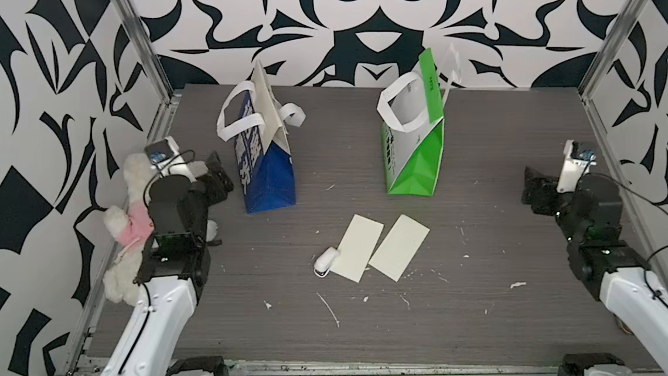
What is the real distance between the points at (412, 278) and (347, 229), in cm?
17.2
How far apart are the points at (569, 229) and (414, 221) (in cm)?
35.5
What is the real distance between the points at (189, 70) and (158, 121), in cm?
16.6
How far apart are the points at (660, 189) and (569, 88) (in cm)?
39.7
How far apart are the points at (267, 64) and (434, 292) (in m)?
0.72
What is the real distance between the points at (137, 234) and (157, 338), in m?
0.42
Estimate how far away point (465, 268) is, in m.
0.91
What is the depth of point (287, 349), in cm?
81.8
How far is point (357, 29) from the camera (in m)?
1.12
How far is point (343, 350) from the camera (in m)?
0.82
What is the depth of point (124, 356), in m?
0.46
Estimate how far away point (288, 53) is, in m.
1.17
